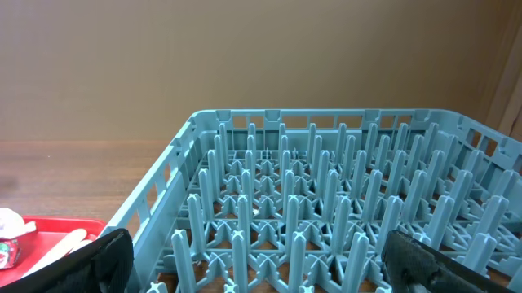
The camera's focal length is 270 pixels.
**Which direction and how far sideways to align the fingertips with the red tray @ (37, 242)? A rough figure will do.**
Left: 29 cm.

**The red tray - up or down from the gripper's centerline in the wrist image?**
Down.

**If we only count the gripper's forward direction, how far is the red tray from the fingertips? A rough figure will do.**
18 cm.

